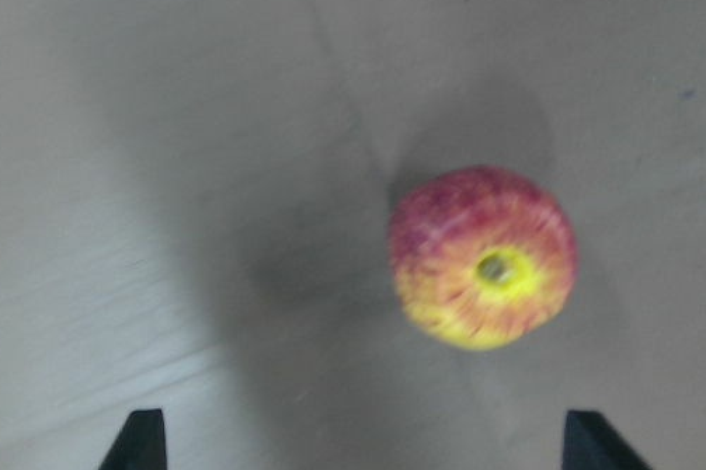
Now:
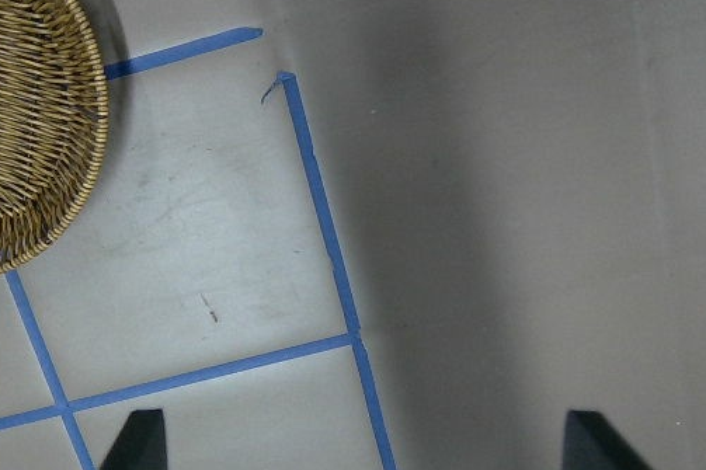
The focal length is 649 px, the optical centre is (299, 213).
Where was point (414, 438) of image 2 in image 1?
out of view
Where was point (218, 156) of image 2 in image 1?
out of view
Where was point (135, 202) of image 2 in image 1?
out of view
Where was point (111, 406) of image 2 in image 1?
out of view
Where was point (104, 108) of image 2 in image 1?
out of view
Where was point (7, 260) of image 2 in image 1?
out of view
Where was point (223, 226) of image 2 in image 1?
out of view
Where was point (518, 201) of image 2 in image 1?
out of view
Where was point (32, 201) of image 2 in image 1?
out of view
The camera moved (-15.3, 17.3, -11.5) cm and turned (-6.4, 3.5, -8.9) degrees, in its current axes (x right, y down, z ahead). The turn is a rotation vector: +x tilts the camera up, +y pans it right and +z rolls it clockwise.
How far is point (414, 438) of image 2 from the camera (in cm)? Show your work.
Match in image 1: out of view, so can't triangulate
Depth ≈ 51.2 cm
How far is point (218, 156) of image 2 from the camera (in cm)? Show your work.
Match in image 1: out of view, so can't triangulate
Depth ≈ 45.7 cm
